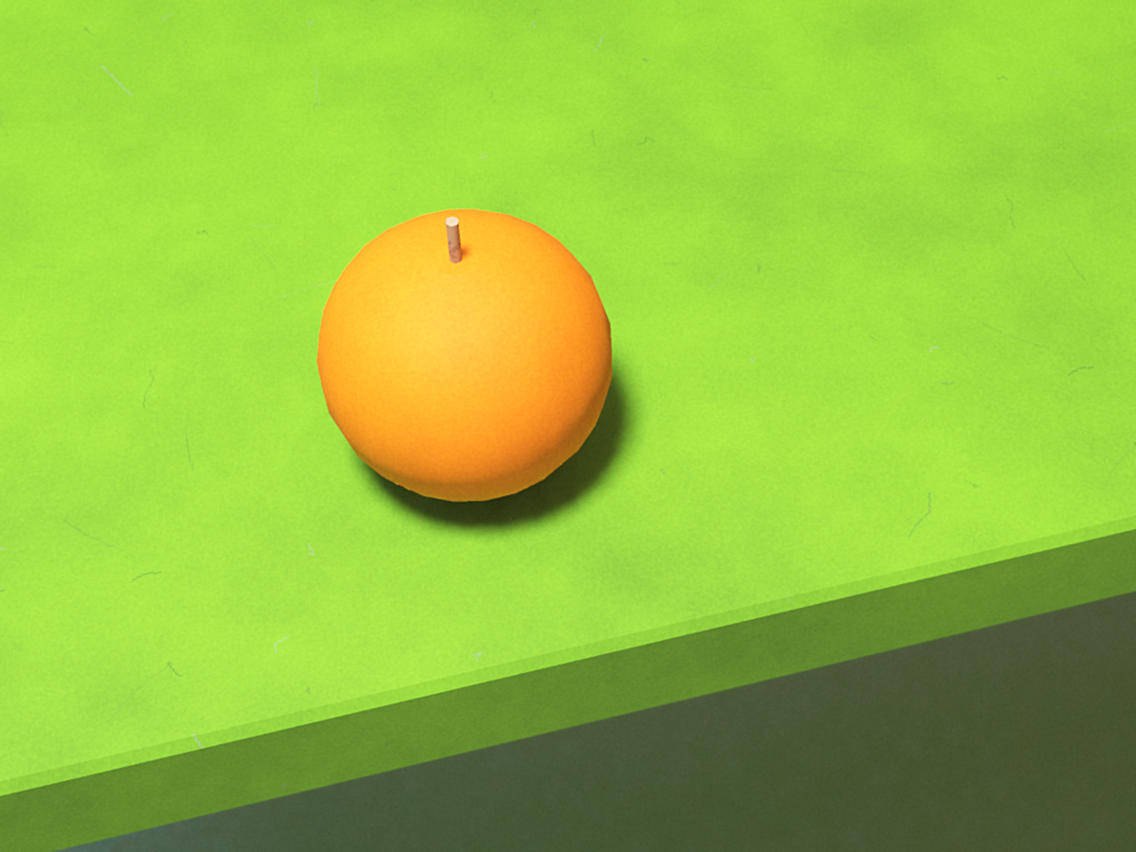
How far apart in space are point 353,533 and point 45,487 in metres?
0.070

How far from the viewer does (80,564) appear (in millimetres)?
365

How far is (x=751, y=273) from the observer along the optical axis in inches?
16.32

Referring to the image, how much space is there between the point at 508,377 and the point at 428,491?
34mm

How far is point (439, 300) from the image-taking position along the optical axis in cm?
33.5

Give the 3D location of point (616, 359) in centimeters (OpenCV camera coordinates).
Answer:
(1.1, -1.5, 39.8)

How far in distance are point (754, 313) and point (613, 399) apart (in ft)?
0.138

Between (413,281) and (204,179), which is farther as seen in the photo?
(204,179)

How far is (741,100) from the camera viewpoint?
454 mm

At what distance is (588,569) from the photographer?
0.362 meters

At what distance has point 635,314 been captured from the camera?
0.407 meters

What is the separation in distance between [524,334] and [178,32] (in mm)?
195

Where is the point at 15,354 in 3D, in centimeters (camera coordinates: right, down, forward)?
(-12.8, -1.7, 40.3)

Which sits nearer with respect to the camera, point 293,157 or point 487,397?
point 487,397

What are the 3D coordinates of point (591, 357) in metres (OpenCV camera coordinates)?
(0.005, -0.014, 0.346)

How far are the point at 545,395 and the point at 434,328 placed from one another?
25 millimetres

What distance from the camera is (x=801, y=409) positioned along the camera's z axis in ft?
1.271

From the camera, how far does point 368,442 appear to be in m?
0.346

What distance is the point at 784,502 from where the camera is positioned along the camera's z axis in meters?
0.371

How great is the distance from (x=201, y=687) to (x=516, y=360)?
91 millimetres
